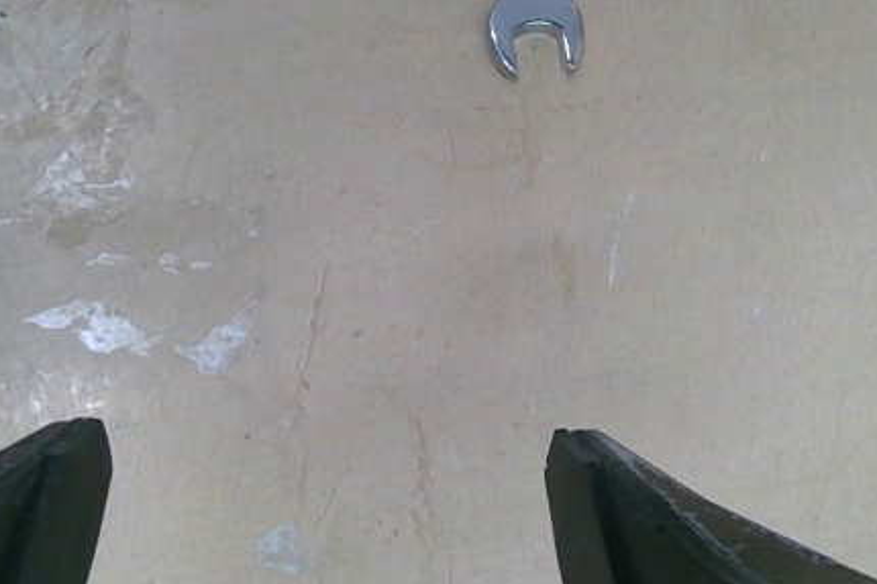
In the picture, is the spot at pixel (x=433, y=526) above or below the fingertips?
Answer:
below
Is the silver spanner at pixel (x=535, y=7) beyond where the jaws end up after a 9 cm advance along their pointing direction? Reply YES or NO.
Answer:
YES
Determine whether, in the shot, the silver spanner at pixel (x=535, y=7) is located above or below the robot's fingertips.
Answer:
above
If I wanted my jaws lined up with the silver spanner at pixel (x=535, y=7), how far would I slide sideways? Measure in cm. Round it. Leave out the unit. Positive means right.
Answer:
7
